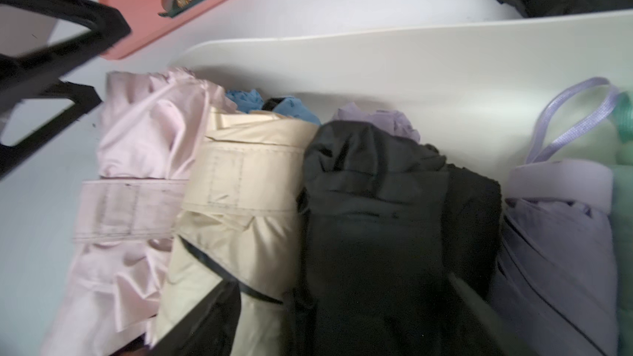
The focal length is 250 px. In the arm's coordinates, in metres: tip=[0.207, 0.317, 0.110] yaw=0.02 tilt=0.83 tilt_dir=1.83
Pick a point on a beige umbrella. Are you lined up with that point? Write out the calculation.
Beige umbrella: at (242, 176)
Going straight down, the gripper lands at: (372, 268)
Error right in the image ≈ -0.046 m
Error up in the image ≈ 0.043 m
Image right, in the arm's axes = (cos(yaw), sin(yaw)) = (cos(0.02), sin(0.02)) = (1.000, 0.020)
Image up, in the arm's axes = (-sin(yaw), cos(yaw)) = (-0.020, 1.000)
Move = error right · image right + error up · image up = -0.046 · (1.000, 0.020) + 0.043 · (-0.020, 1.000) = (-0.047, 0.042) m
Target = tip + move = (0.207, 0.317) + (-0.047, 0.042) = (0.160, 0.359) m
Length of the move = √((-0.047)² + 0.042²) = 0.063 m
Lined up (within 0.02 m)? 0.063 ≥ 0.02, so no
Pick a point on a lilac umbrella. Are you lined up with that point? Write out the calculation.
Lilac umbrella: at (558, 238)
Going straight down, the gripper lands at: (372, 268)
Error right in the image ≈ 0.097 m
Error up in the image ≈ 0.019 m
Image right, in the arm's axes = (cos(yaw), sin(yaw)) = (cos(0.02), sin(0.02)) = (1.000, 0.020)
Image up, in the arm's axes = (-sin(yaw), cos(yaw)) = (-0.020, 1.000)
Move = error right · image right + error up · image up = 0.097 · (1.000, 0.020) + 0.019 · (-0.020, 1.000) = (0.097, 0.021) m
Target = tip + move = (0.207, 0.317) + (0.097, 0.021) = (0.304, 0.338) m
Length of the move = √(0.097² + 0.021²) = 0.099 m
Lined up (within 0.02 m)? 0.099 ≥ 0.02, so no
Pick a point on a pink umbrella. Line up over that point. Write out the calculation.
Pink umbrella: at (135, 168)
Going straight down, the gripper lands at: (372, 268)
Error right in the image ≈ -0.120 m
Error up in the image ≈ 0.052 m
Image right, in the arm's axes = (cos(yaw), sin(yaw)) = (cos(0.02), sin(0.02)) = (1.000, 0.020)
Image up, in the arm's axes = (-sin(yaw), cos(yaw)) = (-0.020, 1.000)
Move = error right · image right + error up · image up = -0.120 · (1.000, 0.020) + 0.052 · (-0.020, 1.000) = (-0.121, 0.050) m
Target = tip + move = (0.207, 0.317) + (-0.121, 0.050) = (0.086, 0.367) m
Length of the move = √((-0.121)² + 0.050²) = 0.131 m
Lined up to begin with (within 0.02 m)? 0.131 ≥ 0.02, so no
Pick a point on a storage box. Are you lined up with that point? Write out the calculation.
Storage box: at (404, 60)
Going straight down, the gripper lands at: (372, 268)
Error right in the image ≈ 0.034 m
Error up in the image ≈ 0.133 m
Image right, in the arm's axes = (cos(yaw), sin(yaw)) = (cos(0.02), sin(0.02)) = (1.000, 0.020)
Image up, in the arm's axes = (-sin(yaw), cos(yaw)) = (-0.020, 1.000)
Move = error right · image right + error up · image up = 0.034 · (1.000, 0.020) + 0.133 · (-0.020, 1.000) = (0.031, 0.134) m
Target = tip + move = (0.207, 0.317) + (0.031, 0.134) = (0.238, 0.451) m
Length of the move = √(0.031² + 0.134²) = 0.138 m
Lined up (within 0.02 m)? 0.138 ≥ 0.02, so no
